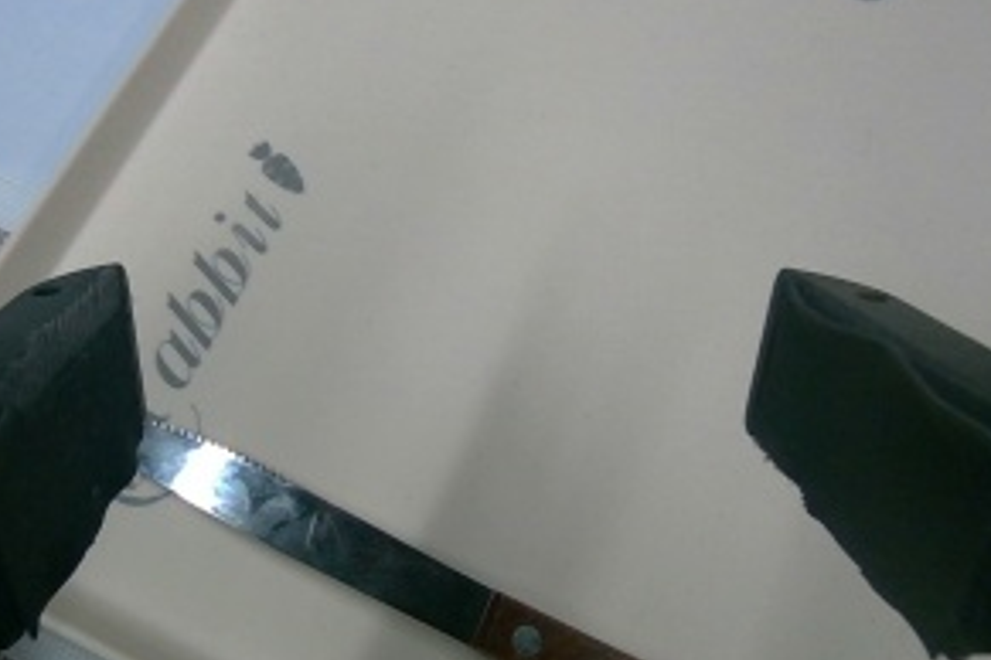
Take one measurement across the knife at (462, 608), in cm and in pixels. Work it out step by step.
True span ≈ 1.3 cm
Opposite edges: (448, 636), (476, 581)
Span in the image = √((476 − 448)² + (636 − 581)²) = 62 px
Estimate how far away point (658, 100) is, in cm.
21.1
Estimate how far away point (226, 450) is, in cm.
17.9
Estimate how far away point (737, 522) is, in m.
0.170
